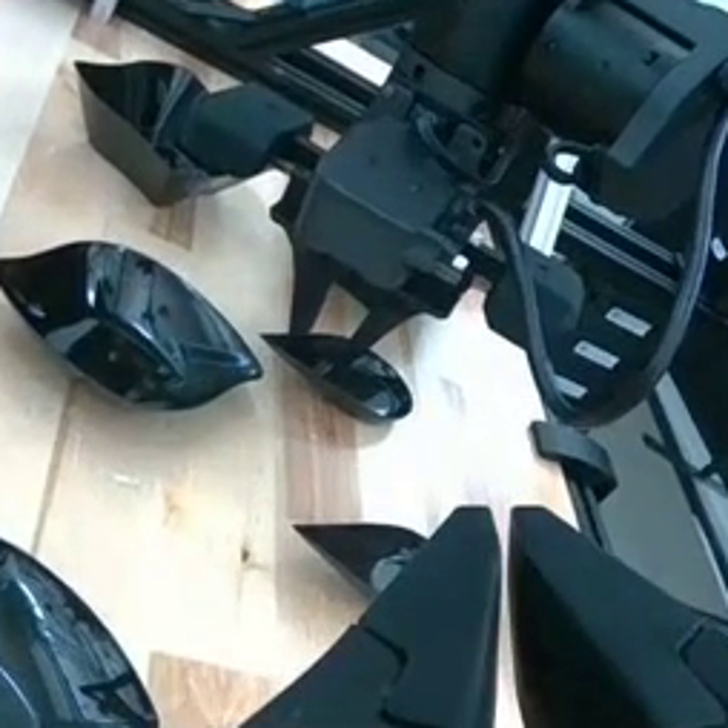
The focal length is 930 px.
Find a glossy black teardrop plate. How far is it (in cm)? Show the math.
Position in the image: (124, 322)
Edges: (37, 255), (223, 394)
Size in the image = √((223 - 37)² + (394 - 255)²) = 232 px
True size ≈ 9.1 cm
Depth = focal length × true size / size in the image = 930 × 9.1 / 232 = 36.5 cm
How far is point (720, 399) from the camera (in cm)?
265.3
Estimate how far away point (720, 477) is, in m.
2.56
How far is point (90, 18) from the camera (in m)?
0.57
